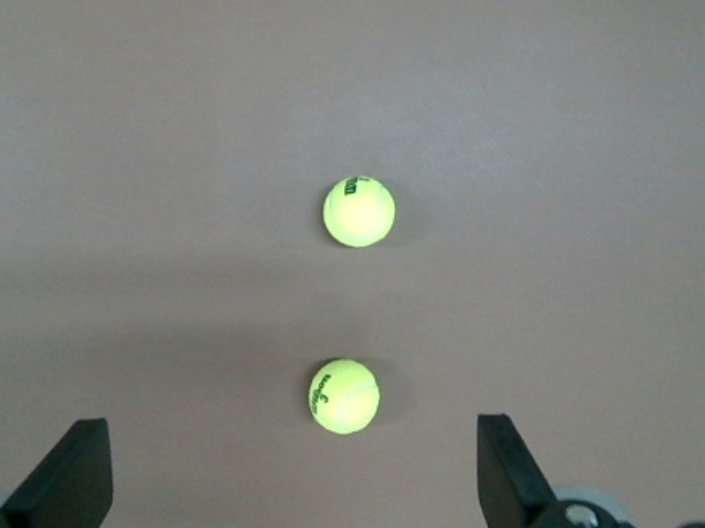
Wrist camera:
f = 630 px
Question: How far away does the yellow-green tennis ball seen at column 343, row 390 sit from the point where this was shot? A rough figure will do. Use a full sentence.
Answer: From where the picture was taken, the yellow-green tennis ball seen at column 343, row 390 is about 57 centimetres away.

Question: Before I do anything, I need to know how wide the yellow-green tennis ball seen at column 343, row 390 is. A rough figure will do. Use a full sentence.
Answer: To fit around the yellow-green tennis ball seen at column 343, row 390, the fingers should spread 6 centimetres.

